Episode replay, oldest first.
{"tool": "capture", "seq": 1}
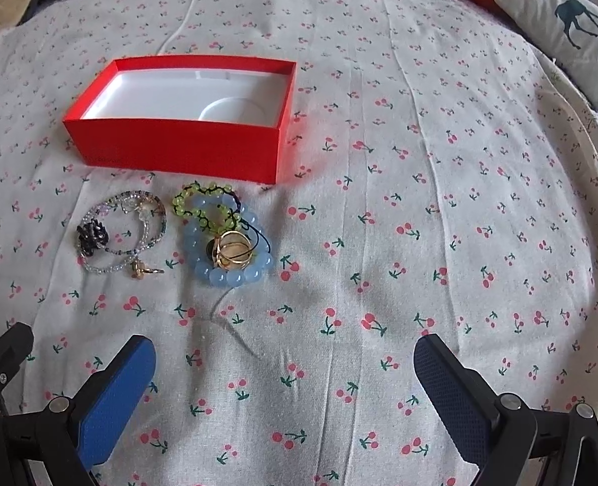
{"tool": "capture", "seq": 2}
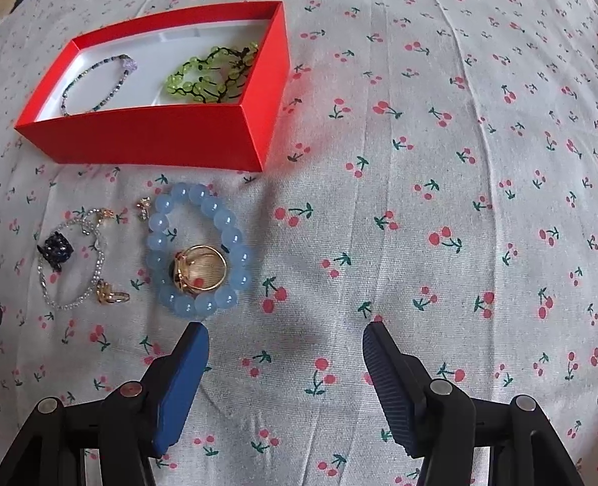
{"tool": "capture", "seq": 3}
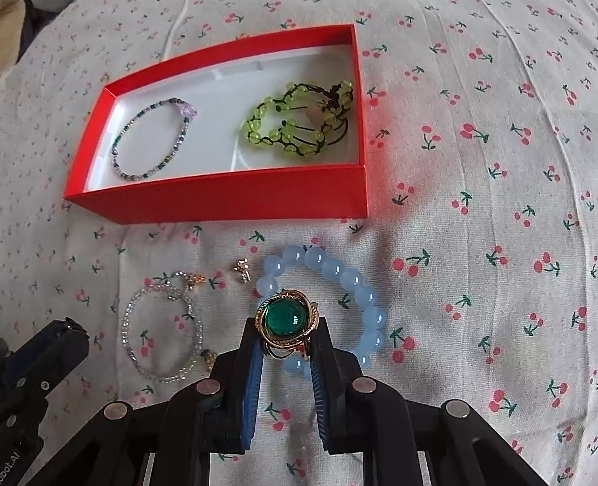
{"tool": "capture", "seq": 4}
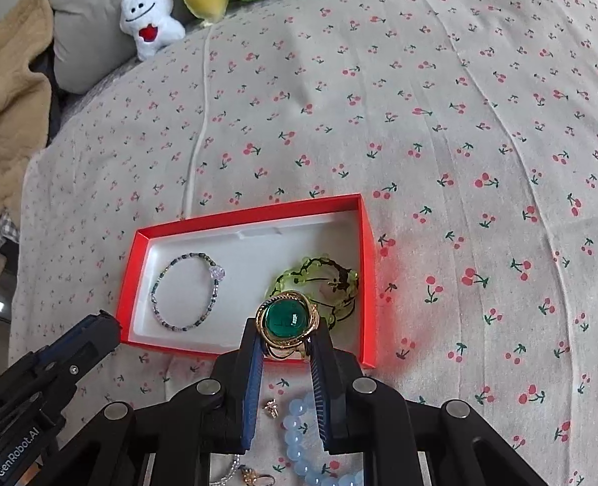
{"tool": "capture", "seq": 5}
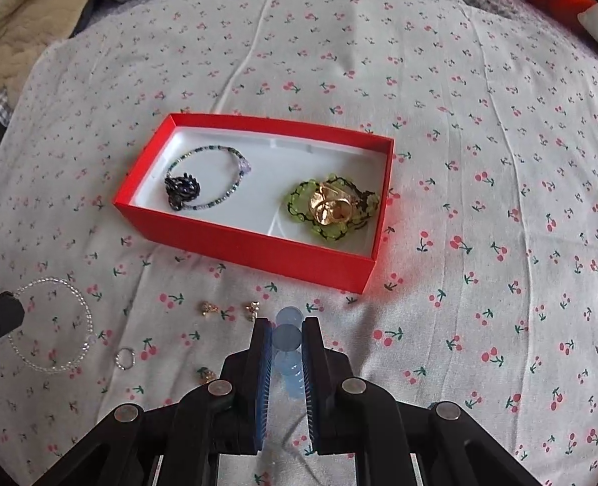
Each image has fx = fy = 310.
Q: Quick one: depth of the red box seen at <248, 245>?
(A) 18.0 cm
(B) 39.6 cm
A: A
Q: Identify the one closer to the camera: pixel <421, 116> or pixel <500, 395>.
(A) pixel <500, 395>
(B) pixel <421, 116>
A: A
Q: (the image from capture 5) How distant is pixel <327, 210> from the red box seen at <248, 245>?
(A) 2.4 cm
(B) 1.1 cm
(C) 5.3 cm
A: C
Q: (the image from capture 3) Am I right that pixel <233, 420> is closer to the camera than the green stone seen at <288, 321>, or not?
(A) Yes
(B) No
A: A
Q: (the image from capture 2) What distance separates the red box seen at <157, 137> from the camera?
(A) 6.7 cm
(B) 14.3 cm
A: B
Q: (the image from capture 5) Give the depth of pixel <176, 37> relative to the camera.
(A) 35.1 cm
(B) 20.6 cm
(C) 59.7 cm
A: A
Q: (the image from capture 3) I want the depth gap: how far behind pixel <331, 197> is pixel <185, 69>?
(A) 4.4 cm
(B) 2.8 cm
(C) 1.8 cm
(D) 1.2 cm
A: B
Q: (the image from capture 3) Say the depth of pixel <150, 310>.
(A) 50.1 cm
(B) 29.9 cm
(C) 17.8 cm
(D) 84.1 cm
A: C
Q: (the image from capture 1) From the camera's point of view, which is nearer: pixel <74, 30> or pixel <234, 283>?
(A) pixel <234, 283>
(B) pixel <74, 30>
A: A
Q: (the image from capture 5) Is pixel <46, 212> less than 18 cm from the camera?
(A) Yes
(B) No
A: B
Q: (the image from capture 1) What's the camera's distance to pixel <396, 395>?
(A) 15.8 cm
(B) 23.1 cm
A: A
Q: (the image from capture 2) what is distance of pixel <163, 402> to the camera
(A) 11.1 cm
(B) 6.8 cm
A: B
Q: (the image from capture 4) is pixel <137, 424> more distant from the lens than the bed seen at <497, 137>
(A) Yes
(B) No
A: B
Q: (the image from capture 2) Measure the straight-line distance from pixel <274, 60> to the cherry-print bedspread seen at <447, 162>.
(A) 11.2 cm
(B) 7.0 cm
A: A
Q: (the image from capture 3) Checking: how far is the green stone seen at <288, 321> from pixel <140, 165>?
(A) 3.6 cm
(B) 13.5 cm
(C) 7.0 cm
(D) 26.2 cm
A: B
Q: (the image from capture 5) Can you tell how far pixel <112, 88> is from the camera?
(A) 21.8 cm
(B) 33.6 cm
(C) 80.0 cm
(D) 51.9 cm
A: B
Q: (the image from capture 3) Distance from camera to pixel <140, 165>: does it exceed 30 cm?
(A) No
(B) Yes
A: A
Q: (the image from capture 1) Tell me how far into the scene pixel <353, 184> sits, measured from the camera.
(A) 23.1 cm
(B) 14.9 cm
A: A
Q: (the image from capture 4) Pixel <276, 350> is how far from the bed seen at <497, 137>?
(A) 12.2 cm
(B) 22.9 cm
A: B
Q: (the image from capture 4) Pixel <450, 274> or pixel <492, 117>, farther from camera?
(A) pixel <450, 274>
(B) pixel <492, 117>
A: B
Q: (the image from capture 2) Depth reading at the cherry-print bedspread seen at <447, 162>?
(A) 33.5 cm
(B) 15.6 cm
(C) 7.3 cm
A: B
